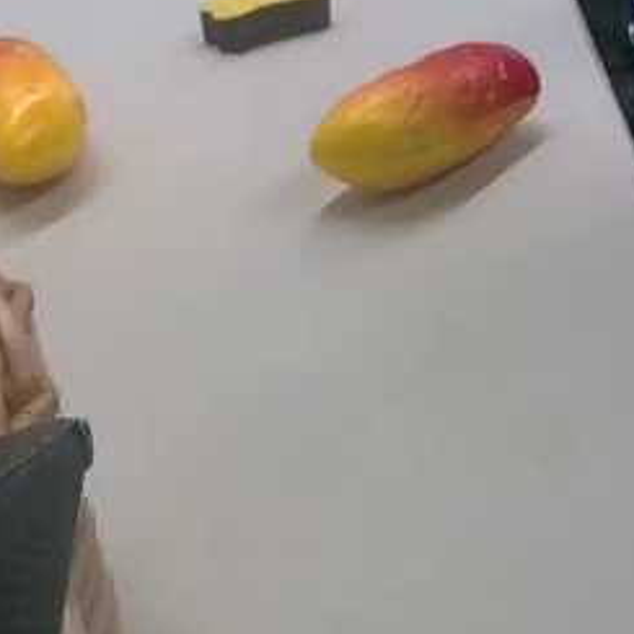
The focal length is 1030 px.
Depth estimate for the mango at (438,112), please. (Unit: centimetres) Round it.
Roughly 40 centimetres.
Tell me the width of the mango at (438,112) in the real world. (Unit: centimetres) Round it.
Roughly 4 centimetres.
